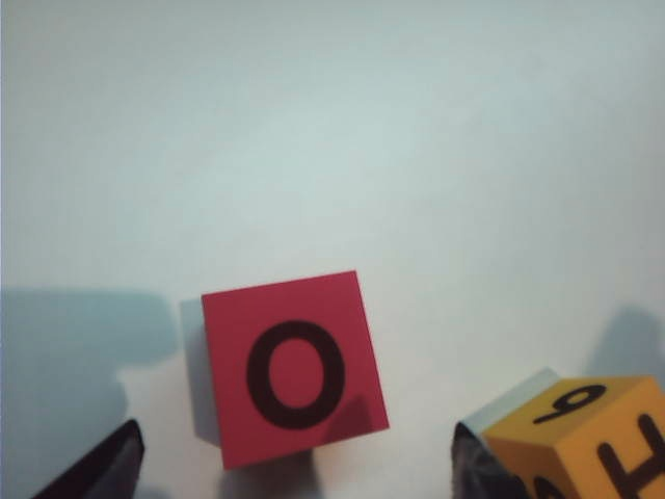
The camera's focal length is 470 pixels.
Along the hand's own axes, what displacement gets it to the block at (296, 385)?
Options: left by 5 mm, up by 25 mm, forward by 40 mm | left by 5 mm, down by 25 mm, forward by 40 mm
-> left by 5 mm, down by 25 mm, forward by 40 mm
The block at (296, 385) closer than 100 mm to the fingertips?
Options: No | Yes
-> Yes
